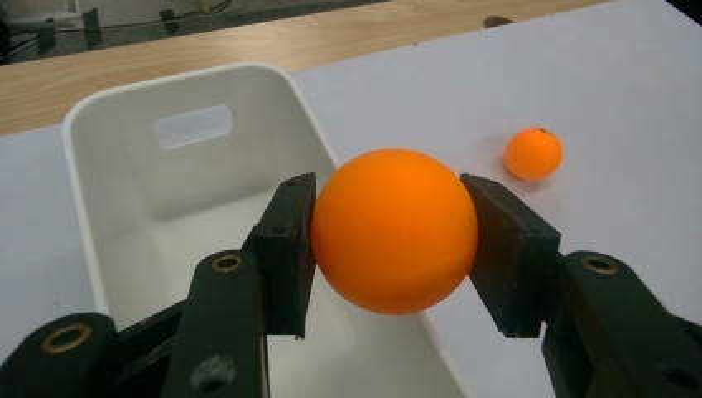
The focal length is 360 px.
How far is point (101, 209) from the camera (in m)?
0.147
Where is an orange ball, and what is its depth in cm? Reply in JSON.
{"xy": [535, 150], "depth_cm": 26.2}
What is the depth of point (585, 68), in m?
0.379
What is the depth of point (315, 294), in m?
0.218
